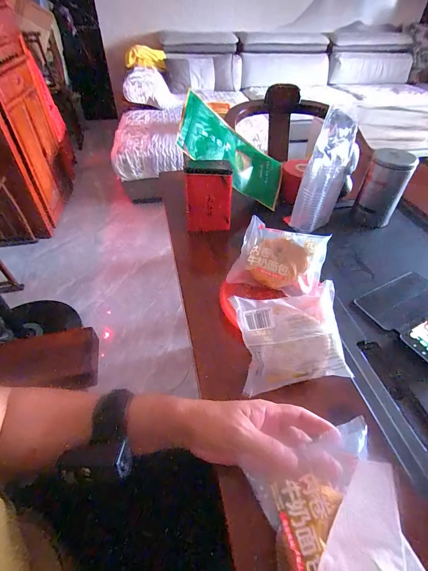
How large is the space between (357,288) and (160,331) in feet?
3.03

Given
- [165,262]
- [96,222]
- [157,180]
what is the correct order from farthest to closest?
[96,222] → [157,180] → [165,262]

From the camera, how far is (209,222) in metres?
0.60

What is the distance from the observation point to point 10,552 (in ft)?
0.80

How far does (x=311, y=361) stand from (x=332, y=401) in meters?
0.08

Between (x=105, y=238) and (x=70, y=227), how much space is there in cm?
32.1

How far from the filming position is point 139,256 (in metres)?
1.64

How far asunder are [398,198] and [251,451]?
0.59 meters

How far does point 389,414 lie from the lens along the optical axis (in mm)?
374

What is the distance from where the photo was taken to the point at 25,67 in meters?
1.63

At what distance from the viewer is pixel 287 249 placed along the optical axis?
0.48m

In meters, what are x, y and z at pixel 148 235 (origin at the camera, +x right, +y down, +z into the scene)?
(-0.393, -0.300, 1.736)

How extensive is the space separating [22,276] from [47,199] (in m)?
0.55

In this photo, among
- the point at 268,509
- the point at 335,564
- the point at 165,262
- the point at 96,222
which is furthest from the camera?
the point at 96,222

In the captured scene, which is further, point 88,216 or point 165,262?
point 88,216

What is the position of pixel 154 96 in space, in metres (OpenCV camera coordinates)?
(-0.480, -1.517, 2.292)

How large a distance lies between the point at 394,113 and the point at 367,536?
2542 millimetres

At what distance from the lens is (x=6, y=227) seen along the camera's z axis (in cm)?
167.8

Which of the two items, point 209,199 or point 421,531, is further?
point 209,199

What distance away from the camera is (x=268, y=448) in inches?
11.08

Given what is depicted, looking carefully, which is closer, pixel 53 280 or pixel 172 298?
pixel 172 298

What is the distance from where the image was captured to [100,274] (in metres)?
1.58

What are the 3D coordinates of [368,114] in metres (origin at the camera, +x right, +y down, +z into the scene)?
(1.074, -1.187, 1.964)
